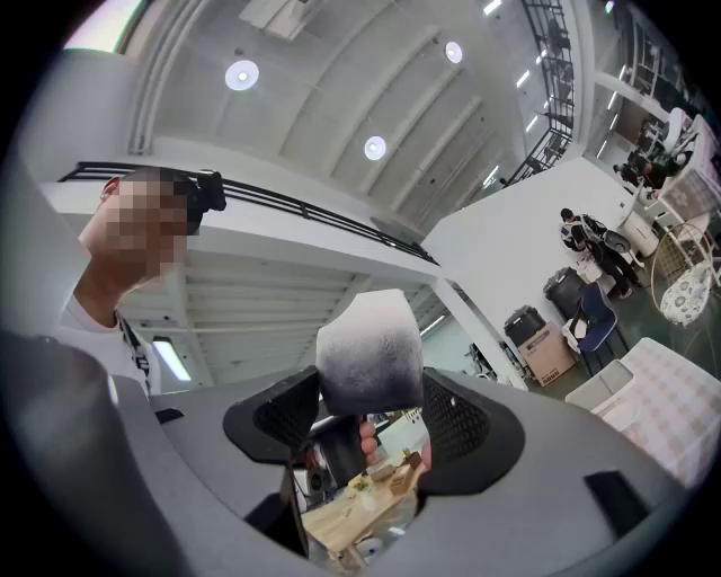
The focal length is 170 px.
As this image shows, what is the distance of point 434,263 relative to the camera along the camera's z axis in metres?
3.417

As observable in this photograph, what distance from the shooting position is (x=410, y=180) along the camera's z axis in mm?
4965

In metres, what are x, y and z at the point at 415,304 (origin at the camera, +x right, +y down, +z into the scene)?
(1.011, 0.360, 3.327)

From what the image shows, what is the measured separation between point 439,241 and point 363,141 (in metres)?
3.188

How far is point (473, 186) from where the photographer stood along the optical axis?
5773 millimetres

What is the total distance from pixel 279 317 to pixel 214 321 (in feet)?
2.499

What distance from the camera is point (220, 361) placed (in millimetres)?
1983

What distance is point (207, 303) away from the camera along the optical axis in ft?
4.336

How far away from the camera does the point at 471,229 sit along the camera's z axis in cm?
292.7

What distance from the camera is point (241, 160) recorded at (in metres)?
1.950

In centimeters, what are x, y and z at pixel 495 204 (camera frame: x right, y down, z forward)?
(248.0, -157.0, 258.8)

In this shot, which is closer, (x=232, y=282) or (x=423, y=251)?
(x=232, y=282)

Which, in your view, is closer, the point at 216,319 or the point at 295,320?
the point at 216,319

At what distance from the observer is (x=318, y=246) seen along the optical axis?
1.175 meters

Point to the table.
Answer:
[676,411]

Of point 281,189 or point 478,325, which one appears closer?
point 478,325

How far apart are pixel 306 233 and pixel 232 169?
7.555ft

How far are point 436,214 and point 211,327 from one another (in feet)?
24.867
